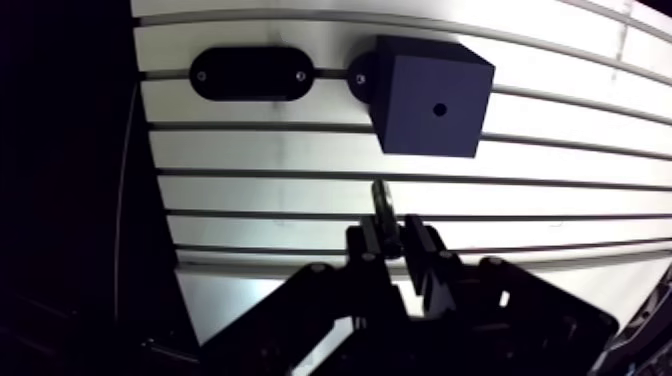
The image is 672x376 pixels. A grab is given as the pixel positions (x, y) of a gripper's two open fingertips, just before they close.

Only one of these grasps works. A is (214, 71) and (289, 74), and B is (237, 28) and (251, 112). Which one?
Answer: B

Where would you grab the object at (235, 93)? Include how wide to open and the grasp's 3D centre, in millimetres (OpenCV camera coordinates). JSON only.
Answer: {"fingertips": [[250, 35], [252, 107]], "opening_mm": 63, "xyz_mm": [-58, -99, 304]}

